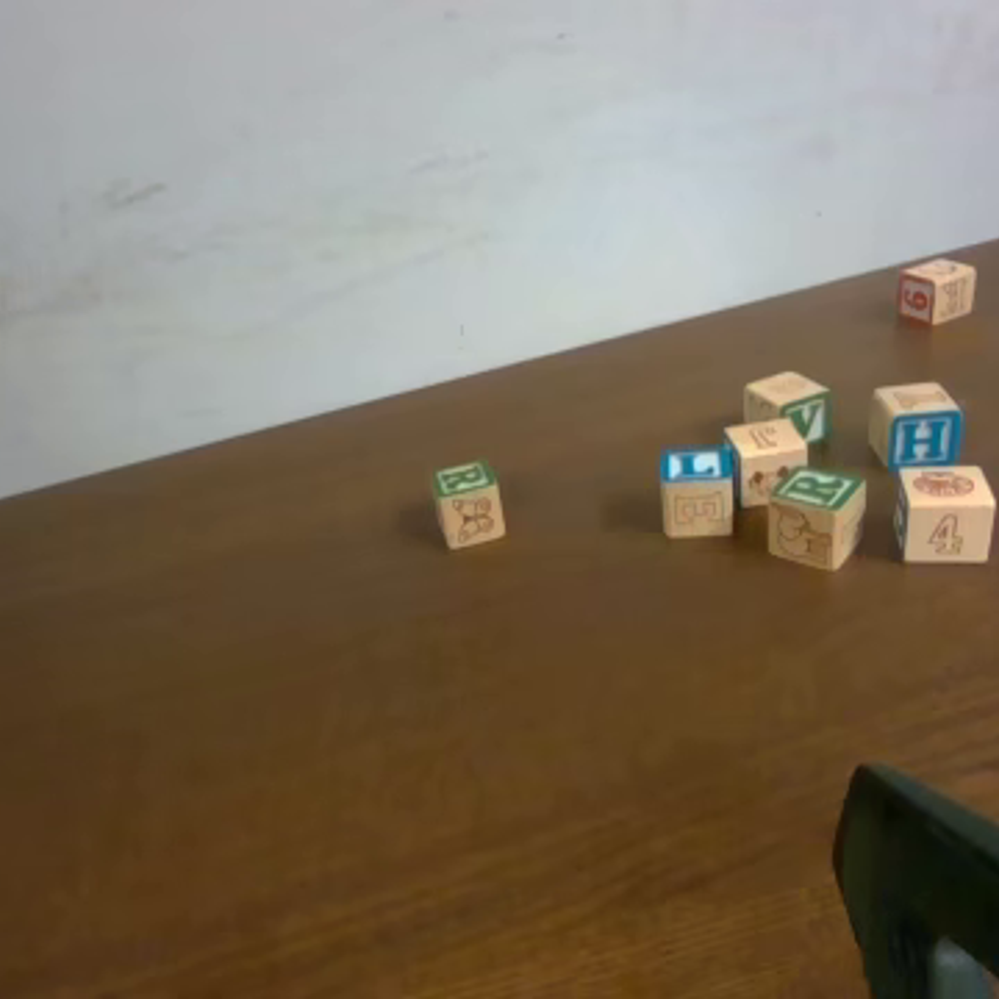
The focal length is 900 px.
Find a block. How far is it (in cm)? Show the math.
Pixel: (817, 520)
Opposite edges: (805, 563), (824, 470)
Size in the image = √((824 − 805)² + (563 − 470)²) = 95 px
Physical size ≈ 4.1 cm
Depth = focal length × physical size ÷ size in the image = 900 × 4.1 ÷ 95 = 38.8 cm
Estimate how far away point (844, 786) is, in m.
0.286
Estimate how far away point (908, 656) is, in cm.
32.9
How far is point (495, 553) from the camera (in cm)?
44.4
